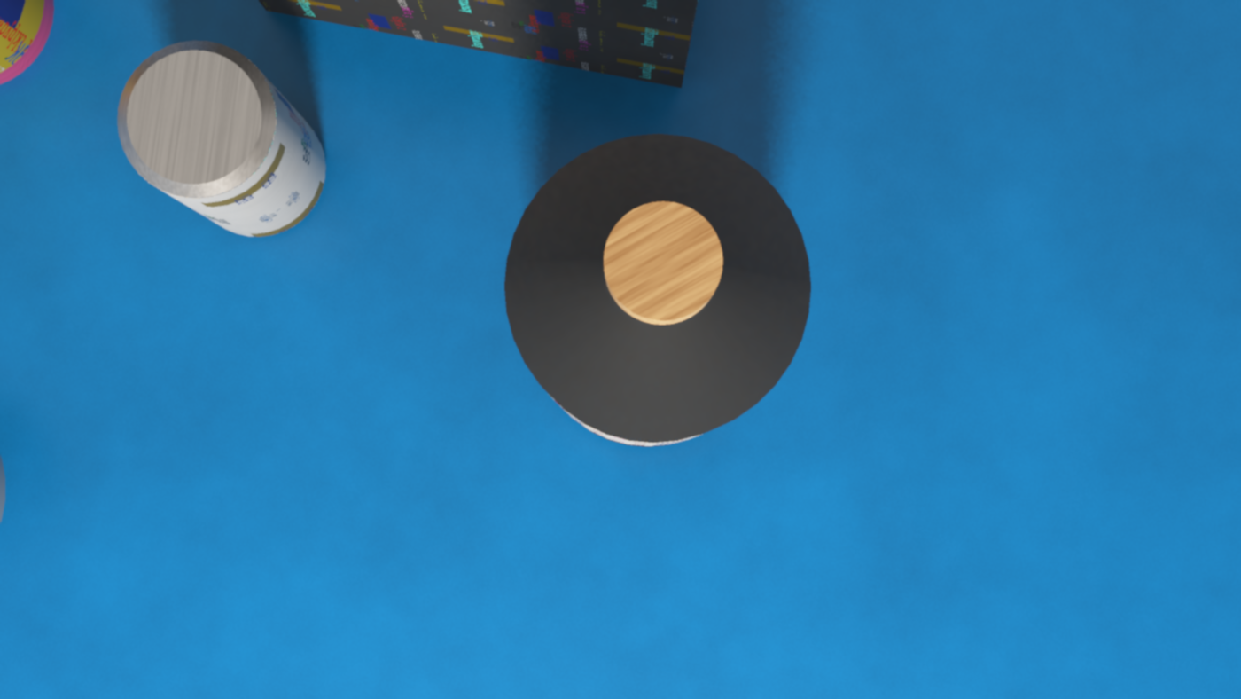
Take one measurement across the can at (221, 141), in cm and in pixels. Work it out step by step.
Actual span ≈ 5.1 cm
Edges: (184, 204), (262, 74)
Span in the image = √((262 - 184)² + (204 - 74)²) = 152 px
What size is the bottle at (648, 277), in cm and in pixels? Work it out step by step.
Actual span ≈ 8.7 cm
Edges: (549, 178), (765, 394)
Span in the image = √((765 - 549)² + (394 - 178)²) = 305 px
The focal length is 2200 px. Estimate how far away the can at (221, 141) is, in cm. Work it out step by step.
Distance = focal length × actual span / span in the image = 2200 × 5.1 / 152 = 73.8 cm
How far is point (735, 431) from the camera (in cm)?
86.0
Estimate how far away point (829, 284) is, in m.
0.863
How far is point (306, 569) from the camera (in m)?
0.857
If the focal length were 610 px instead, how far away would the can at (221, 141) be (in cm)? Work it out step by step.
Distance = focal length × actual span / span in the image = 610 × 5.1 / 152 = 20.5 cm
